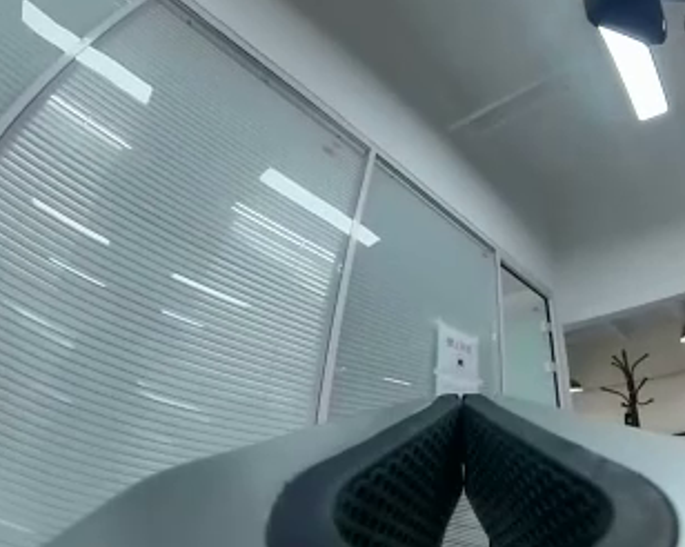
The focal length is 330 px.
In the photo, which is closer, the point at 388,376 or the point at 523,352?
the point at 388,376

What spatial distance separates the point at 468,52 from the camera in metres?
1.873

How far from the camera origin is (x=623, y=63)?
40.47 inches

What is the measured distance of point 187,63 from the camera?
3.370 ft

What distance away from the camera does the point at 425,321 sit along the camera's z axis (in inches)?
55.32

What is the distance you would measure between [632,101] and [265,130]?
1.809 m

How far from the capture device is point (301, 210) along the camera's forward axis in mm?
1183

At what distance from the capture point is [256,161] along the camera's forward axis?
1121mm

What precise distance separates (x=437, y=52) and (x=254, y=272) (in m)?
1.941

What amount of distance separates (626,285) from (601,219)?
0.697 m

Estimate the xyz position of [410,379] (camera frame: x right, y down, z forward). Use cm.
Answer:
(24.3, 40.9, 126.4)

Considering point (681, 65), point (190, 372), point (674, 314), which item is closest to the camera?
point (190, 372)

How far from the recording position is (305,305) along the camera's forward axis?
1100 millimetres

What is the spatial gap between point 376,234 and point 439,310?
0.450 m

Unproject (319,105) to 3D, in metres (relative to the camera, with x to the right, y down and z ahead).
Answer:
(-0.124, -0.677, 1.315)

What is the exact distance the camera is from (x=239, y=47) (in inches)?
45.08

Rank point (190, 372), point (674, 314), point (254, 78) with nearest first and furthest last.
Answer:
point (190, 372)
point (254, 78)
point (674, 314)

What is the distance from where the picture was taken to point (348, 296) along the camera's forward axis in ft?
3.937

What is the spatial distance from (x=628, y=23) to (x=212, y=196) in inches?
40.88

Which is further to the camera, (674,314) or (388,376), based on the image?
(674,314)

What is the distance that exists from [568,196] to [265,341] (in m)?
3.010

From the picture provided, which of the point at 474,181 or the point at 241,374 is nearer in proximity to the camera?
the point at 241,374

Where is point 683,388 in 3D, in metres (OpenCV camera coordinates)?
(5.317, 2.168, 3.562)
